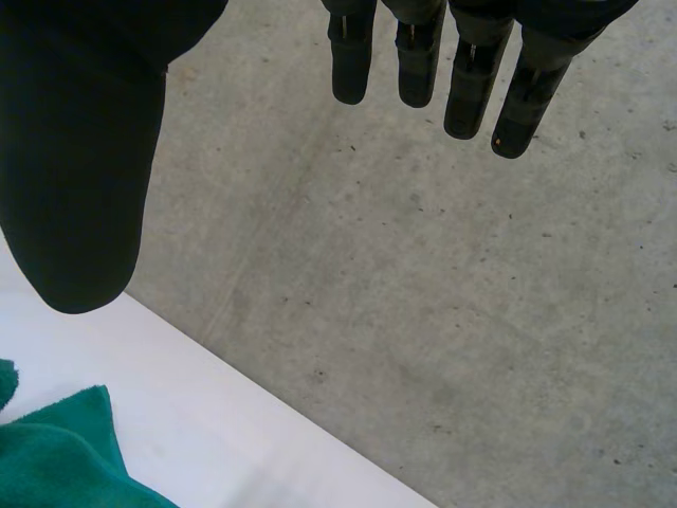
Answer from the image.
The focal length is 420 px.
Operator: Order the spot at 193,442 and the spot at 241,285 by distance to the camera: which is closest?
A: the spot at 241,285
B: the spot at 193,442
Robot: B
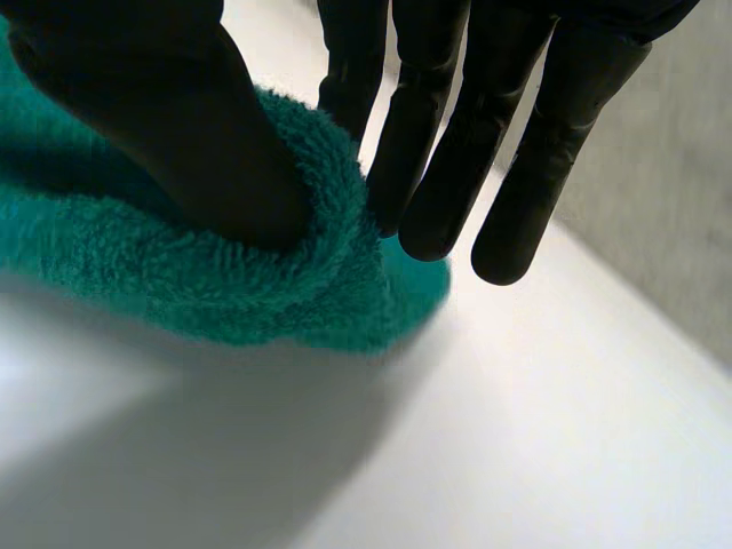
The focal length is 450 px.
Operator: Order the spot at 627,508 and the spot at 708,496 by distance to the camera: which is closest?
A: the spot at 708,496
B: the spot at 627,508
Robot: B
